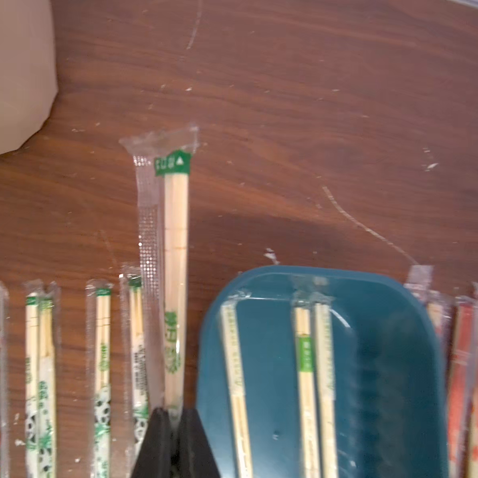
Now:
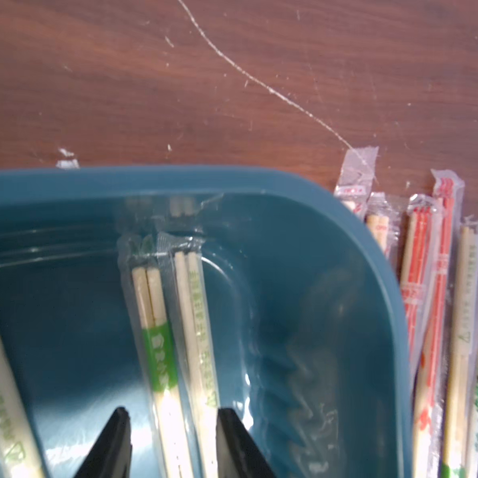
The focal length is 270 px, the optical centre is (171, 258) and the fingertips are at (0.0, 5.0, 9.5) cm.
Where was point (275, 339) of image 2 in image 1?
[368, 358]
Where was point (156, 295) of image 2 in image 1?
[306, 322]
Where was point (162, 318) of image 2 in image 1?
[308, 334]
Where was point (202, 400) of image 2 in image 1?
[325, 384]
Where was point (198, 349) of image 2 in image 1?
[325, 354]
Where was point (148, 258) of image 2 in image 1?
[304, 303]
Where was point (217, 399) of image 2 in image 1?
[334, 385]
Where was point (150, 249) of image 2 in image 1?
[304, 299]
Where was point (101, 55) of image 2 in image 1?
[288, 210]
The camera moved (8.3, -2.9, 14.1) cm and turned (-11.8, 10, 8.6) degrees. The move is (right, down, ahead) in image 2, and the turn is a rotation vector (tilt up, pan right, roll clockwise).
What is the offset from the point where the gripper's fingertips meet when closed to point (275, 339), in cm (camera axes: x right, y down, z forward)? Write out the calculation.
Match in image 1: (368, 358)
Lens distortion: small, but non-square pixels can throw off triangulation
Depth ≈ 11.9 cm
Right of the camera ≈ 4.6 cm
Down from the camera ≈ 3.3 cm
Offset = (right, down, depth) - fingertips = (4.6, 3.3, 11.9) - (0.0, 5.0, 9.5) = (4.6, -1.7, 2.4) cm
Is that point where the fingertips would close? no
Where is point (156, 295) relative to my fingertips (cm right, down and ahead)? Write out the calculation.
Match in image 1: (306, 322)
Lens distortion: small
Corrected for the turn = (306, 322) rotated by (11.8, -10, -8.6) degrees = (253, 247)
Shift in x = 253 - 156 = 97 px
Pixels from centre = 253 - 171 = 82 px
Depth = (focal length · move right - pixels from centre · move ahead) / shift = (270 · 8.3 - 82 · 14.1) / 97 = (2241 - 1156.2) / 97 = 1084.8 / 97 = 11.2 cm
Right of the camera = (x - centre x) · depth / focal length = (156 - 171) · 11.2 / 270 = -0.6 cm
Down from the camera = (y - centre y) · depth / focal length = (295 - 258) · 11.2 / 270 = 1.5 cm
Offset = (right, down, depth) - fingertips = (-0.6, 1.5, 11.2) - (0.0, 5.0, 9.5) = (-0.6, -3.5, 1.7) cm
Is that point where the fingertips would close? no
